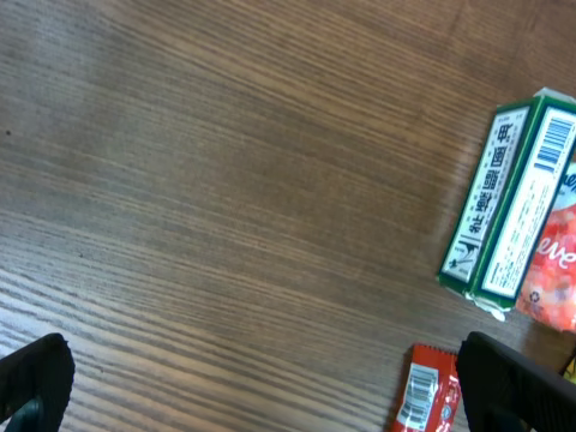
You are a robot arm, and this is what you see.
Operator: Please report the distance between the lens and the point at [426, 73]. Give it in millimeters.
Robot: 198 millimeters
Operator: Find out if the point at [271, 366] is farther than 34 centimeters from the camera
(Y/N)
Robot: N
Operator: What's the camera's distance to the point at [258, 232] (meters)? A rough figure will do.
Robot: 0.19 meters
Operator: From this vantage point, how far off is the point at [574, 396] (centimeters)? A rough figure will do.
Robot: 7 centimeters
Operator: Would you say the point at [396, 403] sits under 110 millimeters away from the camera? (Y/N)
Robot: N
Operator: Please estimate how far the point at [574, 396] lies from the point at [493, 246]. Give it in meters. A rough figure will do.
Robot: 0.12 meters
